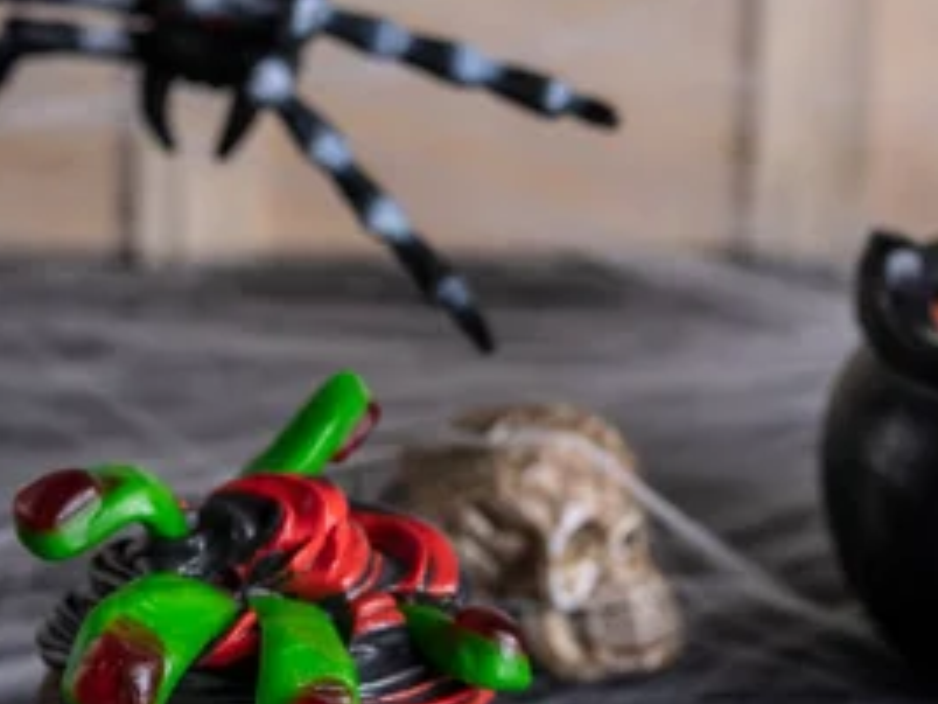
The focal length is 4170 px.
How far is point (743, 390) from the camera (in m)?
0.94
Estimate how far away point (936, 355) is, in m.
0.74
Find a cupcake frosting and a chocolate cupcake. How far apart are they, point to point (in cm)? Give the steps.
Cupcake frosting: pixel (295, 569), depth ≈ 66.4 cm
Chocolate cupcake: pixel (253, 670), depth ≈ 65.0 cm
Difference in the image plane ≈ 1.6 cm
Depth difference = 66.4 − 65.0 = 1.4 cm
Distance = √(difference in the image plane² + depth difference²) = √(1.6² + 1.4²) = 2.1 cm
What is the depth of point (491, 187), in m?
1.10
